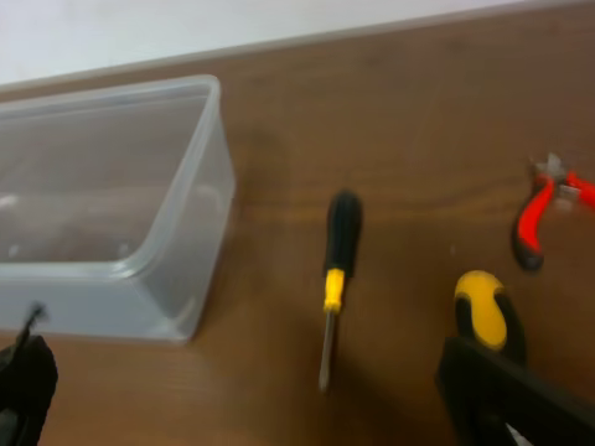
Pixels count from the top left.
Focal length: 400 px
Would denying that the yellow-and-black handle at (487, 321) is to the right of the screwdriver at (343, 222) be a mistake? -> yes
For the screwdriver at (343, 222) and the yellow-and-black handle at (487, 321) to be equally far from the camera by moving only the screwdriver at (343, 222), should the screwdriver at (343, 222) go away from the camera or toward the camera? -> toward the camera
To reach the pliers at (557, 180) from the image centre, should the gripper move away from or towards the image's left edge? -> away from
Consider two statements: the yellow-and-black handle at (487, 321) is to the right of the screwdriver at (343, 222), and the yellow-and-black handle at (487, 321) is to the left of the screwdriver at (343, 222). Which statement fails, the first claim or the second claim? -> the second claim
With 12 o'clock as straight ahead, which is closer to the direction of the pliers at (557, 180) for a viewer at the camera looking where it looks: 3 o'clock or 9 o'clock? -> 3 o'clock
If pixel size alone were used to judge real size, would that method underestimate or overestimate the screwdriver at (343, 222) relative to the yellow-and-black handle at (487, 321)? -> underestimate
